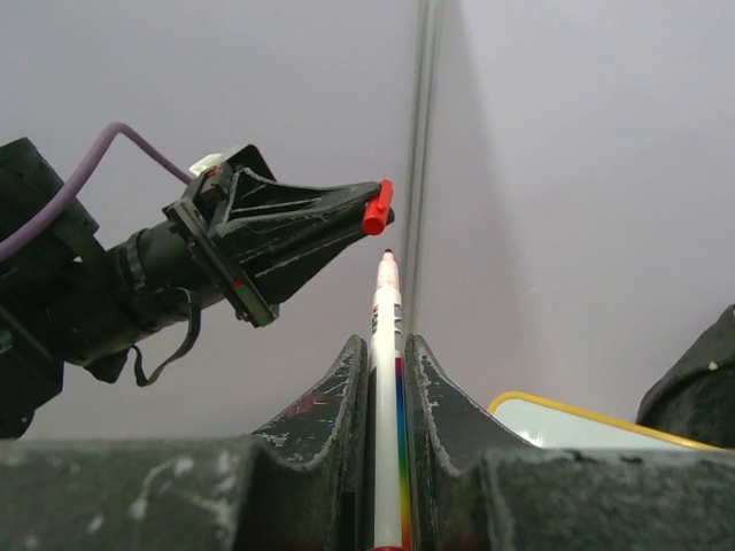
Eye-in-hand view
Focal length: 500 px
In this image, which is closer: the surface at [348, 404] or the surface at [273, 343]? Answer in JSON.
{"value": "surface at [348, 404]"}
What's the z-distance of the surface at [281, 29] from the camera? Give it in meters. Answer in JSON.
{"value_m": 0.729}
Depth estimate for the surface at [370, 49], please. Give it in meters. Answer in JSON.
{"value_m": 0.839}
